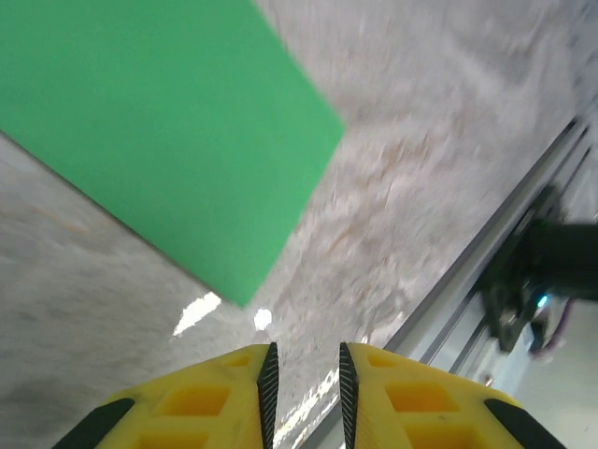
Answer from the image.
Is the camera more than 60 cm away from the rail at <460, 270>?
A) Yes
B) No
B
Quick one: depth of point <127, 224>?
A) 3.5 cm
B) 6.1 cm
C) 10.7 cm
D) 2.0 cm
C
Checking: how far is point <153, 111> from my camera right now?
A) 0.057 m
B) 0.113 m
B
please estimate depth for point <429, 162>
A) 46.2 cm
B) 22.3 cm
B
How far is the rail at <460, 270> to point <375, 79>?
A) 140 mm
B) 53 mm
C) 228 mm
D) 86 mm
A
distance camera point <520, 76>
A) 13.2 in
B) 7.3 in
A
